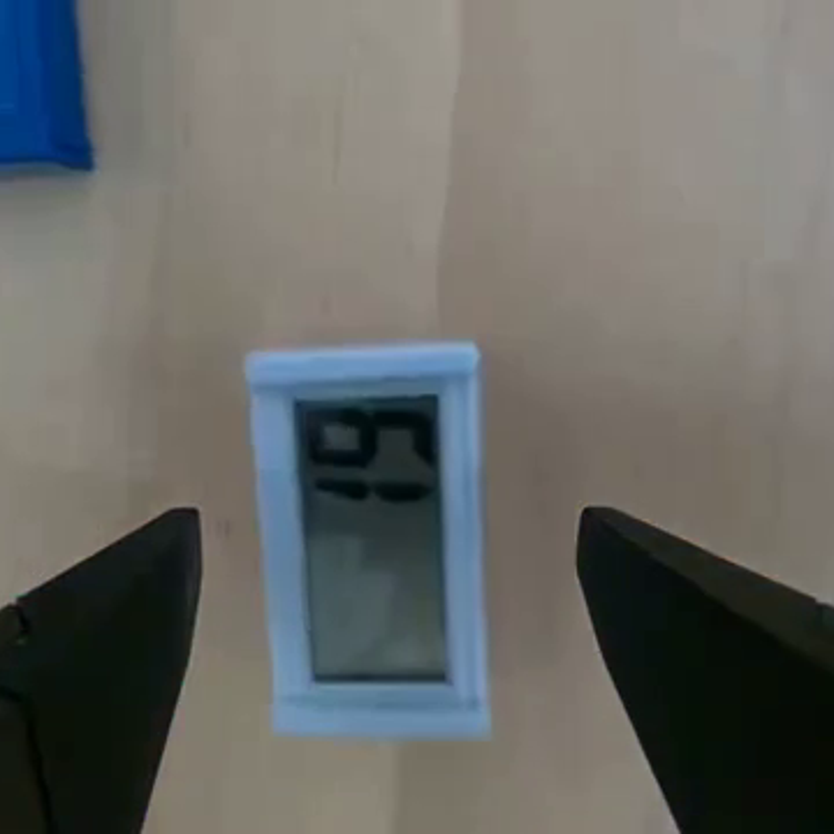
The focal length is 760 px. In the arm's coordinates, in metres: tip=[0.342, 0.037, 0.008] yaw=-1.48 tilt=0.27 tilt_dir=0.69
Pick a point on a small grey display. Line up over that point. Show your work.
Small grey display: at (367, 538)
Spot straight below the gripper: (408, 517)
Offset right in the picture ≈ -0.006 m
Offset up in the picture ≈ -0.003 m
Picture right, in the arm's axes = (cos(yaw), sin(yaw)) = (cos(-1.48), sin(-1.48)) = (0.091, -0.996)
Picture up, in the arm's axes = (-sin(yaw), cos(yaw)) = (0.996, 0.091)
Move = offset right * picture right + offset up * picture up = -0.006 * (0.091, -0.996) + (-0.003) * (0.996, 0.091) = (-0.004, 0.006) m
Goal = tip + move = (0.342, 0.037) + (-0.004, 0.006) = (0.338, 0.043) m
Length of the move = sqrt((-0.004)^2 + 0.006^2) = 0.007 m
Already lined up (within 0.02 m)? 0.007 < 0.02, so yes
